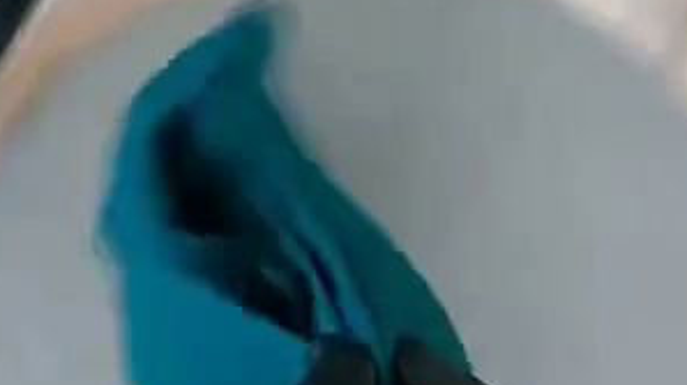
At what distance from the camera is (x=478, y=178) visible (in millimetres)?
321

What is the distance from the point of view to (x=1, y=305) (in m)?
0.326

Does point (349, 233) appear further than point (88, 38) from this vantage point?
No

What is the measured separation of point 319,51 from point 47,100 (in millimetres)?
126

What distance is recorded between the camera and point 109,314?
1.061ft

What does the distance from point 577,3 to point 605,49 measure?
0.023 metres

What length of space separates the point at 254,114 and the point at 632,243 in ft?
0.745

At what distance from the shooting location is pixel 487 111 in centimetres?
32.5

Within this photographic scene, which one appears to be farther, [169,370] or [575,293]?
[575,293]

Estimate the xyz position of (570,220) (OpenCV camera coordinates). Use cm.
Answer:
(9.4, 1.2, 31.7)

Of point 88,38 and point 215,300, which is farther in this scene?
point 88,38

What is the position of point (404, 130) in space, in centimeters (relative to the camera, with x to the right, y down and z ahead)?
(2.6, -2.6, 32.6)

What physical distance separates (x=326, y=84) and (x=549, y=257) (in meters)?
0.121

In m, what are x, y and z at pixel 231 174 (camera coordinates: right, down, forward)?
(-0.020, -0.003, 0.131)

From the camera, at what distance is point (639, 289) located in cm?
31.1

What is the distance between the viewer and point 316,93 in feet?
1.085

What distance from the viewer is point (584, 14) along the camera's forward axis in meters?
0.329

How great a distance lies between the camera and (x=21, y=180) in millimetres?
334

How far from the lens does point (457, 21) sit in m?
0.331

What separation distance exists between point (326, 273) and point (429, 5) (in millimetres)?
234

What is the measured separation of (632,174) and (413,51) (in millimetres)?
105
